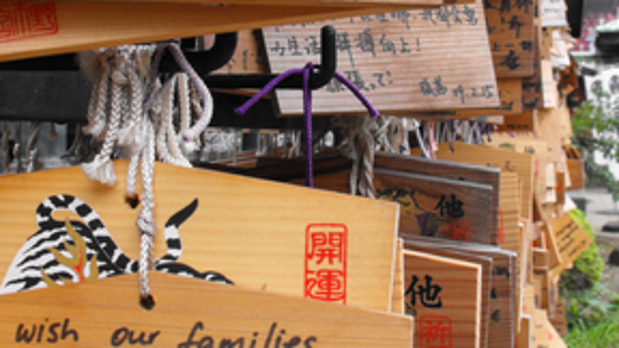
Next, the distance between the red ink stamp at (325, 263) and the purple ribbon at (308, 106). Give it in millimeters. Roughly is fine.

86 mm

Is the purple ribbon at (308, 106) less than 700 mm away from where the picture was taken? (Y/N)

Y

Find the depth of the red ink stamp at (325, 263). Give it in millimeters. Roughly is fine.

341 mm

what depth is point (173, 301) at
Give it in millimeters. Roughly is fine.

324 mm

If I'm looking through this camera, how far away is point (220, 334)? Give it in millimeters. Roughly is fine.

322 mm

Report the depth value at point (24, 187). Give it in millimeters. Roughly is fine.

339 mm

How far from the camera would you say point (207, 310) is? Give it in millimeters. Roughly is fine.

323 mm

